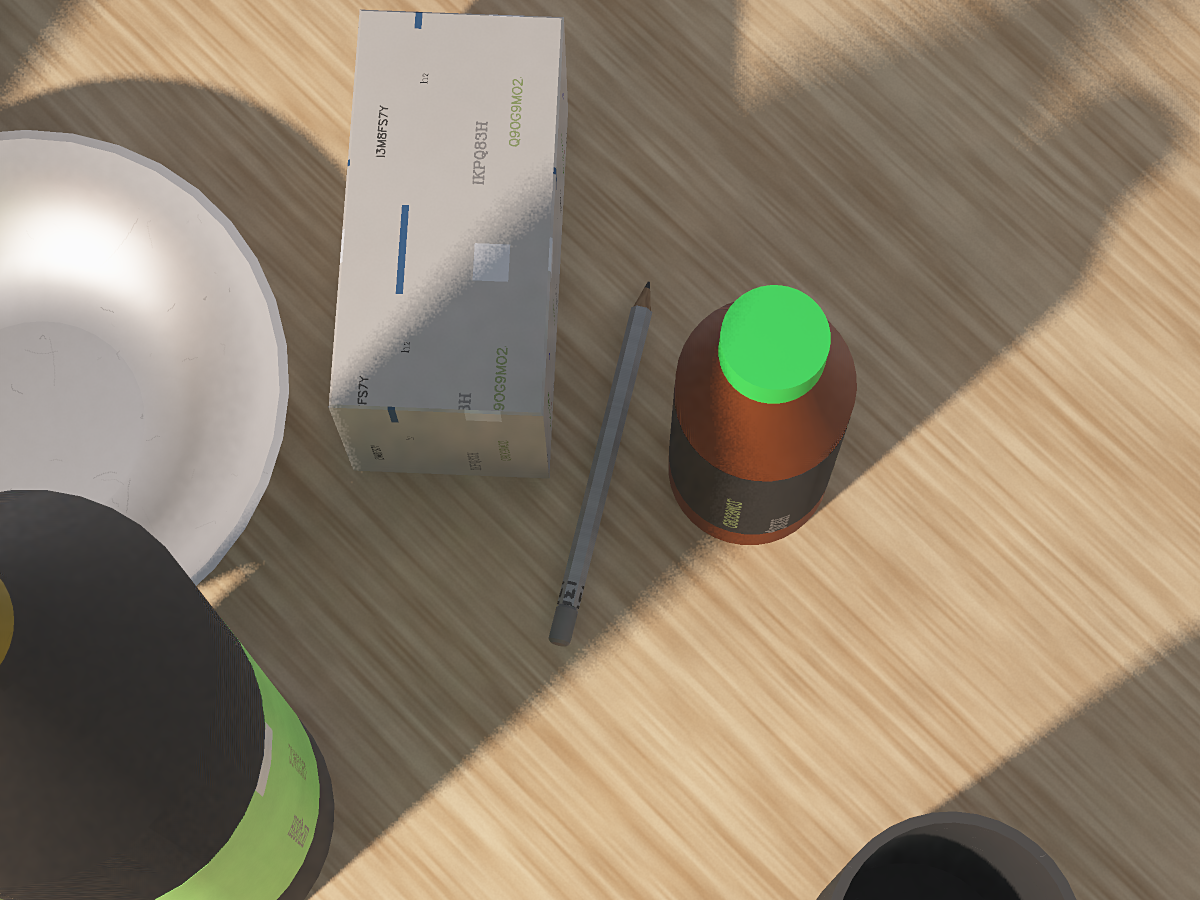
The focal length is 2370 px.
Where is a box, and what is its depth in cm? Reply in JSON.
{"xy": [451, 244], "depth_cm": 71.8}
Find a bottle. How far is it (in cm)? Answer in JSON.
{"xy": [759, 415], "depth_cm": 66.2}
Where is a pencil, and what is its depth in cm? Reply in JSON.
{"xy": [601, 471], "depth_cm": 76.7}
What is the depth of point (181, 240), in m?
0.772
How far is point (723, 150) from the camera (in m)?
0.805
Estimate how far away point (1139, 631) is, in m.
0.759
